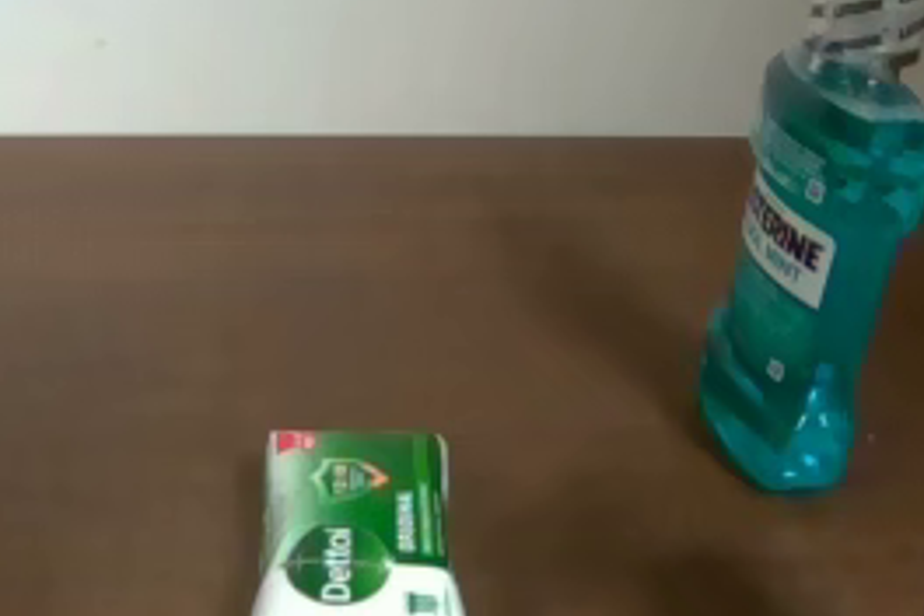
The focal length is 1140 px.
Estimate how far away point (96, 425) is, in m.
0.398
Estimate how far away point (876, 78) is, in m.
0.334
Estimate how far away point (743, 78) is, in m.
0.638
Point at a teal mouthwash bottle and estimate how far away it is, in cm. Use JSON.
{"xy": [845, 138], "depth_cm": 32.8}
